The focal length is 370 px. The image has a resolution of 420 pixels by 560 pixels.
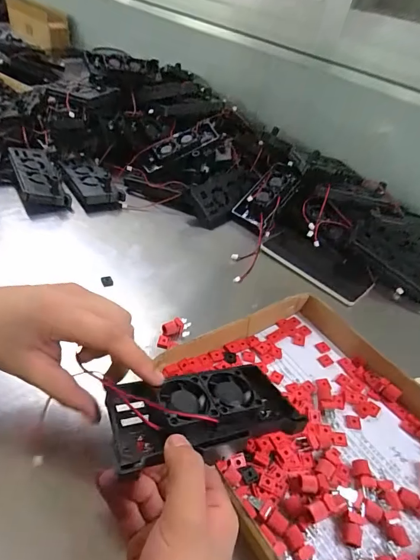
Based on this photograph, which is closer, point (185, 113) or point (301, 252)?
point (301, 252)

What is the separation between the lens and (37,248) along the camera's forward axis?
503mm

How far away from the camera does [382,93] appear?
2.269 ft

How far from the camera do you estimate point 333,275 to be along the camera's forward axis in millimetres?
578

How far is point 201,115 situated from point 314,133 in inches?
10.08

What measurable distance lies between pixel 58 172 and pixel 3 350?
0.436m

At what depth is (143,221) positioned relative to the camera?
23.72 inches

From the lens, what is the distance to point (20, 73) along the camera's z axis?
90.0 centimetres

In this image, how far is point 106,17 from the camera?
109.3cm

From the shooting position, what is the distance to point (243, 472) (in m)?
0.303

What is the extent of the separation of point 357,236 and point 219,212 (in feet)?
0.723

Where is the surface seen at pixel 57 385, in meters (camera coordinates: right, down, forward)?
(-0.113, 0.078, 0.260)

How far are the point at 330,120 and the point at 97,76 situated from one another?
46.4 centimetres

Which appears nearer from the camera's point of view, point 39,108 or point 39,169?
point 39,169

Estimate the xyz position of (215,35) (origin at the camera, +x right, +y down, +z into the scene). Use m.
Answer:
(0.009, -0.540, 0.872)

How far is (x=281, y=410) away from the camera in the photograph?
0.289 metres

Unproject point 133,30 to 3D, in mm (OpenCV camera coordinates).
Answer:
(-209, -666, 1039)

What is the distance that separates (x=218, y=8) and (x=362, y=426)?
852 millimetres

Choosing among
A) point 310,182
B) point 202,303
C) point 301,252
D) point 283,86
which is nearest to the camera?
point 202,303

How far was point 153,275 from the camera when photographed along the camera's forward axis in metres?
0.509

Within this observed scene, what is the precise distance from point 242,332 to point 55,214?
1.148 ft

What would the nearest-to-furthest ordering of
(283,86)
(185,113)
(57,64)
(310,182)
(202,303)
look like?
(202,303) → (310,182) → (185,113) → (283,86) → (57,64)

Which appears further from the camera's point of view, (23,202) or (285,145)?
(285,145)
